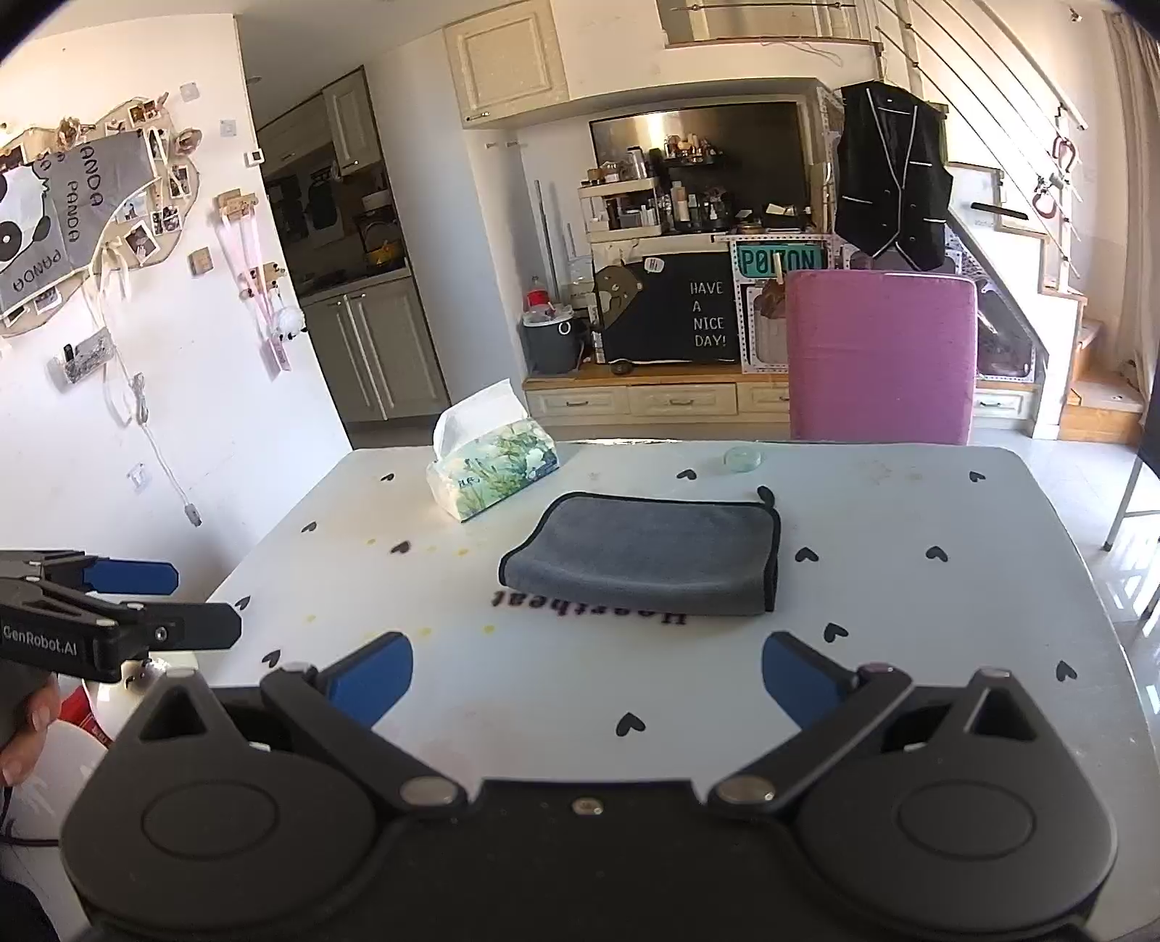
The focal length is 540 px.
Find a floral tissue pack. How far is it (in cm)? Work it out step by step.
Position in the image: (493, 449)
Edges: (428, 481), (534, 421)
Apparent span = √((534 − 428)² + (481 − 421)²) = 122 px
Physical span ≈ 17.4 cm
Distance = focal length × physical span / apparent span = 540 × 17.4 / 122 = 77.0 cm
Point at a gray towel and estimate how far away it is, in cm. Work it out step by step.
Position in the image: (686, 557)
Edges: (510, 551), (777, 551)
Apparent span = 777 − 510 = 267 px
Physical span ≈ 29.5 cm
Distance = focal length × physical span / apparent span = 540 × 29.5 / 267 = 59.7 cm
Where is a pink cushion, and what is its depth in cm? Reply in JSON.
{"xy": [879, 345], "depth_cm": 166.4}
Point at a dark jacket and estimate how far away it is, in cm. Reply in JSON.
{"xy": [896, 181], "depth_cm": 142.3}
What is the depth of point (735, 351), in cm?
215.1
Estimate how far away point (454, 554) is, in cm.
66.8
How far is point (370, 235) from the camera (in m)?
2.291
